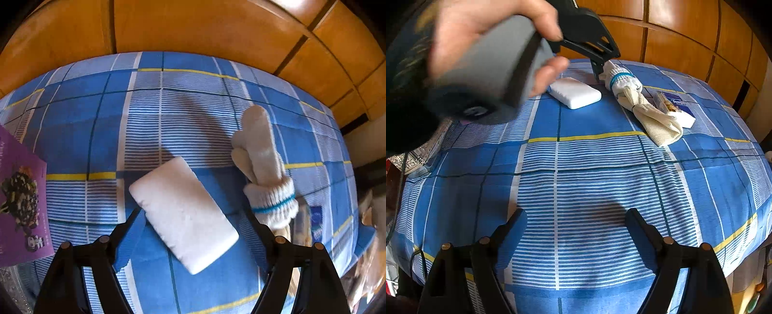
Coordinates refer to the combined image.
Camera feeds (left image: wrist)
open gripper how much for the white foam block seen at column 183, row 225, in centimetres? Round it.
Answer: 6
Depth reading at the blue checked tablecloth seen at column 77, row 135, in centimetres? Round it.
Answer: 13
